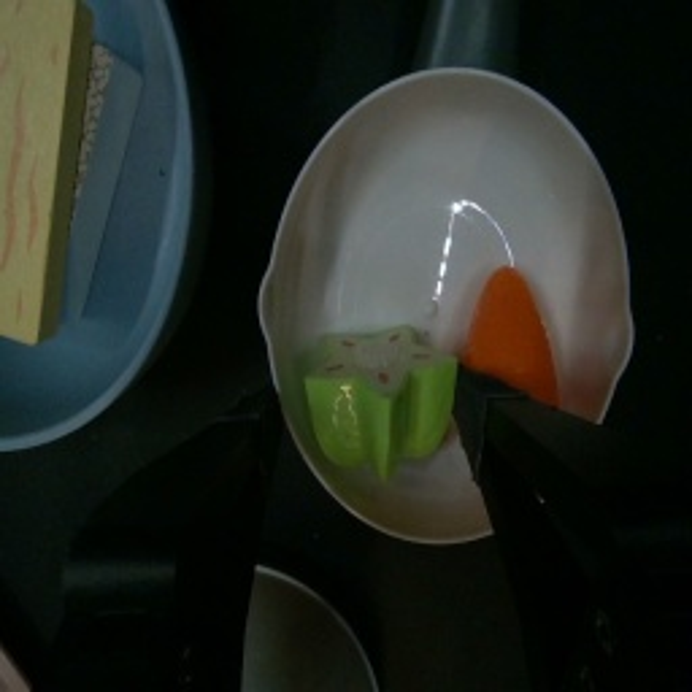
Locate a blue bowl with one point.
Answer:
(160,298)

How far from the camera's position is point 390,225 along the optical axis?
153 millimetres

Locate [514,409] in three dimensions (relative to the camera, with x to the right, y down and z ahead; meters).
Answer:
(0.043, 0.012, 0.108)

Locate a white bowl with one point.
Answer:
[541,190]

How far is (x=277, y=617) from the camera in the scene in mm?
177

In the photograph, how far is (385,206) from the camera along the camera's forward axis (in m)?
0.151

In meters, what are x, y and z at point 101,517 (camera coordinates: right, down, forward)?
(-0.044, 0.023, 0.076)

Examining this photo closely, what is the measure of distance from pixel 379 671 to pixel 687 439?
15.2 cm

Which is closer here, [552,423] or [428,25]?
[552,423]

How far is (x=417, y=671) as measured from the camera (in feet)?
0.633

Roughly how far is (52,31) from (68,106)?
1.4 centimetres

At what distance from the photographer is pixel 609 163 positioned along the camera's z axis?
0.158 meters

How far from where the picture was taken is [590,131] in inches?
6.17

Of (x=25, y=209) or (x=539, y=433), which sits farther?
(x=25, y=209)

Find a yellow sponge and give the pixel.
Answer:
[50, 177]

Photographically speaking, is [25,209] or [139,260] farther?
[139,260]

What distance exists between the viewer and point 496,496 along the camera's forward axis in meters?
0.118

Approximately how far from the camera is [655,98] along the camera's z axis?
0.155m

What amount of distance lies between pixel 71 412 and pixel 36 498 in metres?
0.086

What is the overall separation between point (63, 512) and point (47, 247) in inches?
3.94
